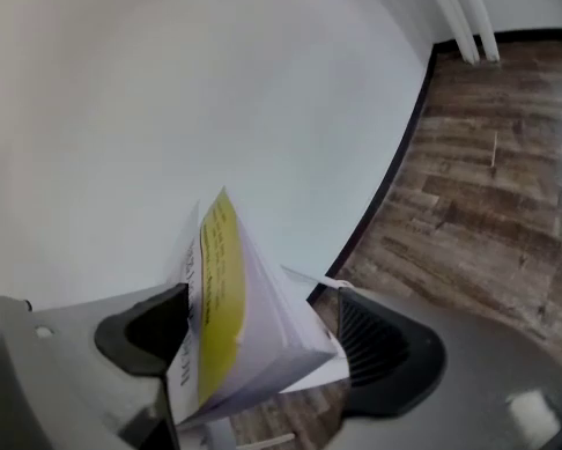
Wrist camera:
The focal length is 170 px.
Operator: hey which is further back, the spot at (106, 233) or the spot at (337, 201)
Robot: The spot at (337, 201).
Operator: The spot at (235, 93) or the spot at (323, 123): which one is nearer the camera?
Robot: The spot at (235, 93).
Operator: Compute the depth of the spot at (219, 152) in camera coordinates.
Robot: Around 17.2 inches.
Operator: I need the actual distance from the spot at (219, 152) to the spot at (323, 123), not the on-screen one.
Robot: Around 14.1 inches.
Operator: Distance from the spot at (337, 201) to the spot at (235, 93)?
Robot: Around 20.9 inches.
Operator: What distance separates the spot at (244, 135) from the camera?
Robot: Around 17.6 inches.
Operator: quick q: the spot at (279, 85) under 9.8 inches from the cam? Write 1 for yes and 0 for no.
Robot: 0
